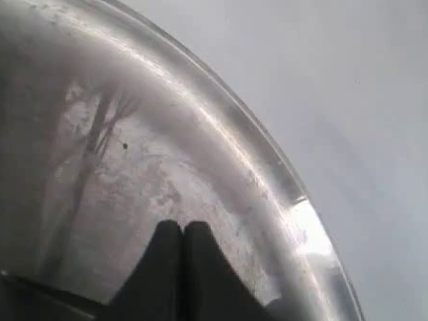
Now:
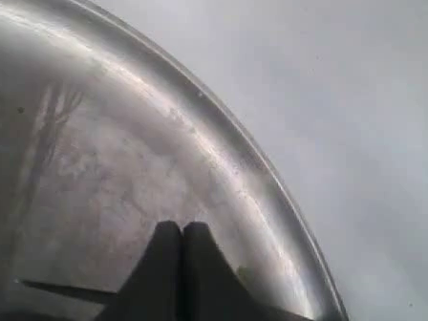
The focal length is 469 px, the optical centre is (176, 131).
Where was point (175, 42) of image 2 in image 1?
[257, 95]
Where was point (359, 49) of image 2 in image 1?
[406, 116]
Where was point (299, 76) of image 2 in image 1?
[357, 139]
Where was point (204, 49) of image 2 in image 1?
[281, 104]
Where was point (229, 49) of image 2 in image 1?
[301, 106]
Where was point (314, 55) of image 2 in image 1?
[370, 119]
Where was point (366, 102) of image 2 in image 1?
[411, 170]
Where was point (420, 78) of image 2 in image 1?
out of view
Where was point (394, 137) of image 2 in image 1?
out of view
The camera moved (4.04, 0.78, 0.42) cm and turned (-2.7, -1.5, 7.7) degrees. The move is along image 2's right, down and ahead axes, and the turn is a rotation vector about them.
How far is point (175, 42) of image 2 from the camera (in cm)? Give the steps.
Match in image 1: (257, 95)
Lens distortion: small
Without the rotation = (257, 95) rotated by (2.7, 1.5, -7.7) degrees = (263, 61)
Parallax in x = 263 − 175 = 88 px
Pixels from centre = 263 − 176 = 87 px
Depth = (focal length × move right − pixels from centre × move ahead) / parallax = (469 × 4.04 − 87 × 0.42) / 88 = (1894.76 − 36.54) / 88 = 1858.22 / 88 = 21.1 cm
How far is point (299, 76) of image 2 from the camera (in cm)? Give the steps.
Match in image 1: (357, 139)
Lens distortion: small
Without the rotation = (357, 139) rotated by (2.7, 1.5, -7.7) degrees = (369, 91)
Parallax in x = 369 − 299 = 70 px
Pixels from centre = 369 − 176 = 193 px
Depth = (focal length × move right − pixels from centre × move ahead) / parallax = (469 × 4.04 − 193 × 0.42) / 70 = (1894.76 − 81.06) / 70 = 1813.7 / 70 = 25.9 cm
